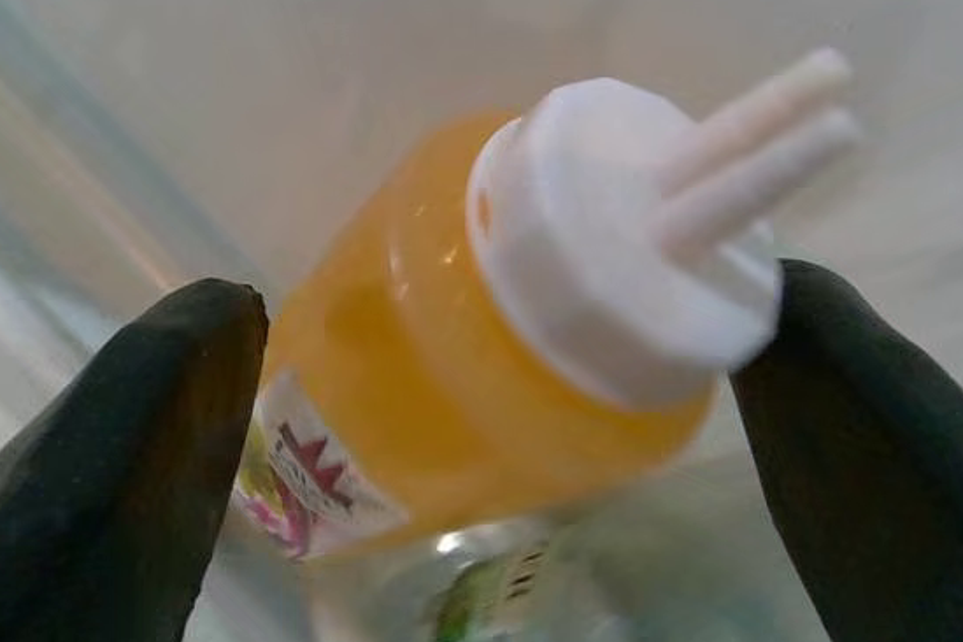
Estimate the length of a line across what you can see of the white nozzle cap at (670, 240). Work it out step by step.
Actual size: about 3.3 cm
Opposite edges: (652, 95), (690, 395)
Size in pixels = sqrt((690 - 652)^2 + (395 - 95)^2) = 302 px
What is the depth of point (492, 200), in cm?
7.2
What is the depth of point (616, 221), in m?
0.068
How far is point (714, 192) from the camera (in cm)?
6.7
